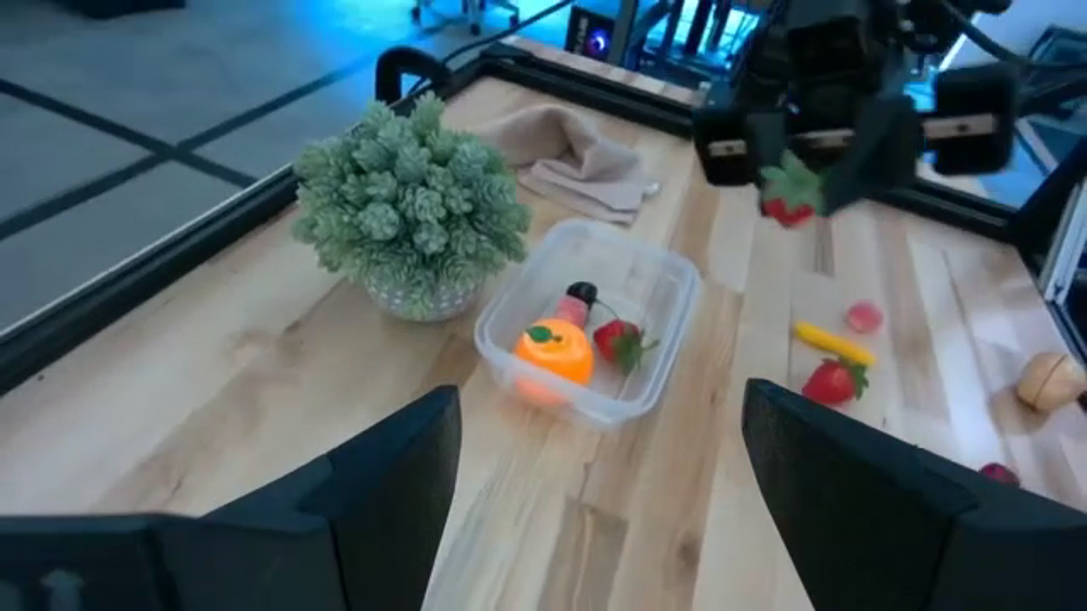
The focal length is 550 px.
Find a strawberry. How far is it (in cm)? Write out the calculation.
Pixel: (836, 384)
Opposite edges: (815, 373), (861, 393)
Size in the image = √((861 - 815)² + (393 - 373)²) = 50 px
Physical size ≈ 3.5 cm
Depth = focal length · physical size / size in the image = 550 · 3.5 / 50 = 38.5 cm
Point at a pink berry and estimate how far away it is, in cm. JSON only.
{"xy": [861, 316], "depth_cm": 49.2}
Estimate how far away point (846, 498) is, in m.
0.074
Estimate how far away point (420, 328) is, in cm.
40.8
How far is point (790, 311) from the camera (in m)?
0.500
